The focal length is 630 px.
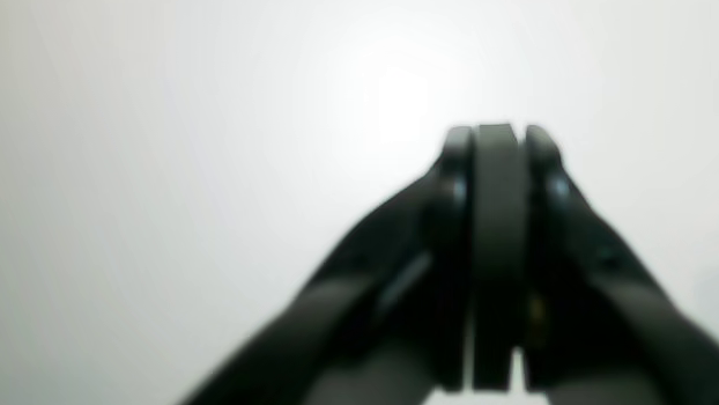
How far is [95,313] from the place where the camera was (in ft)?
0.60

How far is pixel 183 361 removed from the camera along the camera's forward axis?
0.18 meters

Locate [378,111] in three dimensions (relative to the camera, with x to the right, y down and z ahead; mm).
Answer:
(7, -30, 208)

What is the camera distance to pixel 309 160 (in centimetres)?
20.1

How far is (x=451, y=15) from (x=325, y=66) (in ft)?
0.16

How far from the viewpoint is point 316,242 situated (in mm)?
193

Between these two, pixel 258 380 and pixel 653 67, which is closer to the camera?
pixel 258 380

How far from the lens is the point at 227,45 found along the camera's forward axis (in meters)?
0.21

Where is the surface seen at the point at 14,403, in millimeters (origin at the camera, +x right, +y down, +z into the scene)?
(-84, 50, 175)

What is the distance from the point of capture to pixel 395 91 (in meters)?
0.21

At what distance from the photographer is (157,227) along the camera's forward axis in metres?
0.19

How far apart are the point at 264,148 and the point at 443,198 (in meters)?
0.11

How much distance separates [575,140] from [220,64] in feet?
0.39

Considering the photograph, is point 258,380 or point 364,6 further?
point 364,6

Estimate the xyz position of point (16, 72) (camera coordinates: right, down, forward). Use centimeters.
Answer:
(-9.6, -3.7, 20.2)

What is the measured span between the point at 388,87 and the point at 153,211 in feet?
0.27

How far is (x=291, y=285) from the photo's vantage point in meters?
0.19

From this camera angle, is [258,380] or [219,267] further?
[219,267]

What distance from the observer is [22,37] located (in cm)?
20.6

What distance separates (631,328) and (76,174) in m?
0.17

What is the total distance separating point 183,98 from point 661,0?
0.598 feet
